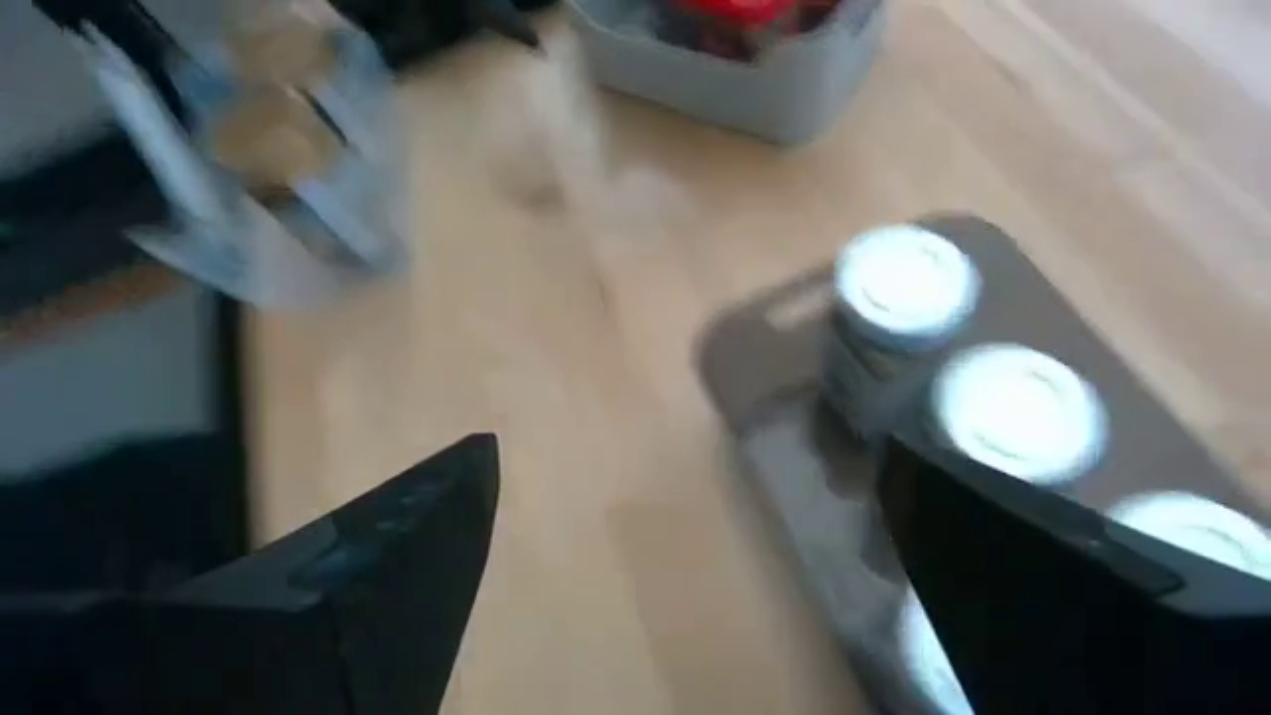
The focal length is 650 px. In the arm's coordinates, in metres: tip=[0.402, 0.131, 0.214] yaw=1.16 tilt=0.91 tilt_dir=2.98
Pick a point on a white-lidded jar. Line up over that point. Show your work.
White-lidded jar: pixel (906, 277)
Where the gripper would land: (798, 625)
Error right in the image ≈ 0.059 m
Error up in the image ≈ 0.102 m
Image right, in the arm's axes = (cos(yaw), sin(yaw)) = (cos(1.16), sin(1.16)) = (0.399, 0.917)
Image up, in the arm's axes = (-sin(yaw), cos(yaw)) = (-0.917, 0.399)
Move = error right × image right + error up × image up = 0.059 × (0.399, 0.917) + 0.102 × (-0.917, 0.399) = (-0.070, 0.095) m
Target = tip + move = (0.402, 0.131) + (-0.070, 0.095) = (0.332, 0.226) m
Length of the move = √((-0.070)² + 0.095²) = 0.118 m
Already lined up (within 0.02 m)? 0.118 ≥ 0.02, so no
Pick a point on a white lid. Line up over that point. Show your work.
White lid: pixel (1017, 408)
Where the gripper would land: (798, 625)
Error right in the image ≈ 0.081 m
Error up in the image ≈ 0.049 m
Image right, in the arm's axes = (cos(yaw), sin(yaw)) = (cos(1.16), sin(1.16)) = (0.399, 0.917)
Image up, in the arm's axes = (-sin(yaw), cos(yaw)) = (-0.917, 0.399)
Move = error right × image right + error up × image up = 0.081 × (0.399, 0.917) + 0.049 × (-0.917, 0.399) = (-0.013, 0.094) m
Target = tip + move = (0.402, 0.131) + (-0.013, 0.094) = (0.389, 0.225) m
Length of the move = √((-0.013)² + 0.094²) = 0.095 m
Already lined up (within 0.02 m)? 0.095 ≥ 0.02, so no
